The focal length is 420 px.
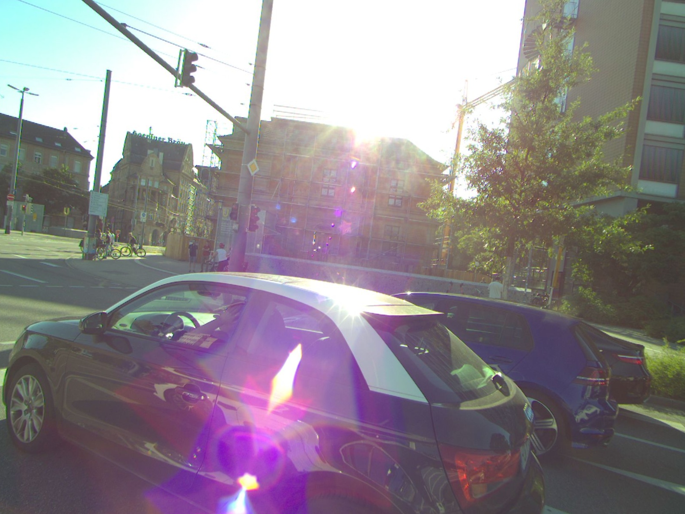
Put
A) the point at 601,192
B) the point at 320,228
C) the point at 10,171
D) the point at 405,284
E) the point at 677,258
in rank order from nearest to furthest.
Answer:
the point at 601,192 → the point at 405,284 → the point at 677,258 → the point at 320,228 → the point at 10,171

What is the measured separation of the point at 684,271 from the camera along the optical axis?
2266 cm

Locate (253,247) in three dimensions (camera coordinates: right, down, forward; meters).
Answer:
(-6.17, -0.63, 28.89)

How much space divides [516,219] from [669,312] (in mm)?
19154

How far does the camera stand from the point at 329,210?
36669 mm

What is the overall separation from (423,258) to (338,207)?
349 inches

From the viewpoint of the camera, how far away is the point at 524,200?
9.09 m

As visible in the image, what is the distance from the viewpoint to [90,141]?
23.2 meters

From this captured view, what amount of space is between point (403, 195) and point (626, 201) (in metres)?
16.0

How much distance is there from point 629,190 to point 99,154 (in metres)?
24.7

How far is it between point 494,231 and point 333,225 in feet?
90.0

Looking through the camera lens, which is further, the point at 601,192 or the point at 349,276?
the point at 349,276

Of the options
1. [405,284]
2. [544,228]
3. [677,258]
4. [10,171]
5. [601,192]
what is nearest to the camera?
[544,228]

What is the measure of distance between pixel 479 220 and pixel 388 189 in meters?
29.2

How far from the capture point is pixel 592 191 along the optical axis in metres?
9.18

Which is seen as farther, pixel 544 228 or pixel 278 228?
pixel 278 228

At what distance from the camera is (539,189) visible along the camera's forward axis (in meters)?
9.01

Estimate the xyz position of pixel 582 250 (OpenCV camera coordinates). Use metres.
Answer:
(14.62, -0.37, 26.82)

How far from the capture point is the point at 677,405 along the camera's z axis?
25.1ft

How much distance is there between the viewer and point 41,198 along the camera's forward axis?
229 feet

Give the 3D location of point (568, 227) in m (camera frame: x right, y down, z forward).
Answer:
(4.65, -0.57, 9.02)

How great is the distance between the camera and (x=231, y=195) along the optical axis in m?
37.7

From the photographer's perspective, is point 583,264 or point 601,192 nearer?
point 601,192
